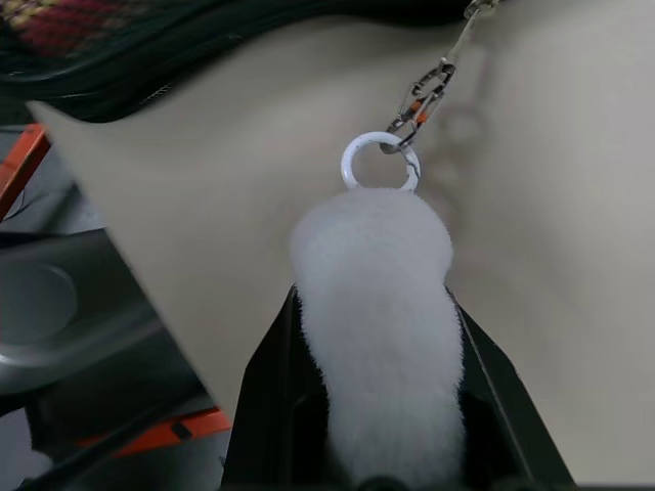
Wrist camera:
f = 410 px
<question>Distance, the spot at pixel (53, 314) to the spot at pixel (464, 150), in millimeters?</question>
<answer>~255 mm.</answer>
<question>Roughly how much farther back than the spot at pixel (143, 113) is the spot at pixel (53, 314), in millimeters?</question>
<answer>~101 mm.</answer>
<question>If you measured straight from the spot at pixel (449, 215) to the spot at pixel (143, 113) with a ruler, what would you get, in millimeters?</question>
<answer>~115 mm.</answer>
<question>distance camera the spot at pixel (325, 399)
Give it in millimeters.</question>
<answer>~60 mm.</answer>
<question>depth of the spot at pixel (464, 150)
Give it in millimeters.</question>
<answer>~132 mm.</answer>
<question>What's the distance from my viewpoint to the spot at pixel (449, 215), in millimeters?</question>
<answer>~131 mm.</answer>
<question>How distant is the spot at pixel (18, 348) from the spot at pixel (325, 399), in millimeters?</question>
<answer>~268 mm.</answer>
